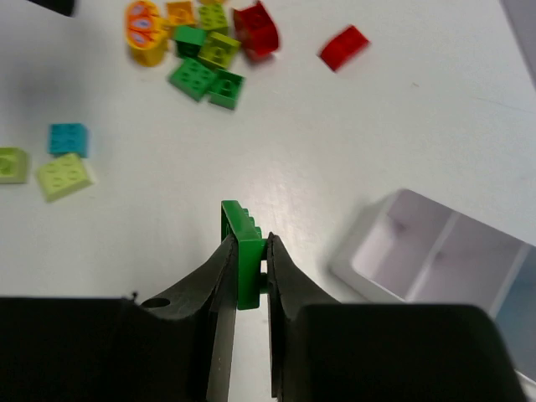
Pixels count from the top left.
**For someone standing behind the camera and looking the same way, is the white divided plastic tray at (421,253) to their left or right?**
right

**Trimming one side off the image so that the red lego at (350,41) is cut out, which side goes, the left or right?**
right

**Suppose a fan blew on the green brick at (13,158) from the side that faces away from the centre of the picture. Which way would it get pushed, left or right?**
right

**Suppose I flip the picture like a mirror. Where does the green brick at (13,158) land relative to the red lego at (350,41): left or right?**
right

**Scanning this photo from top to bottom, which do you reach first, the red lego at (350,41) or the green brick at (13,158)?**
the red lego

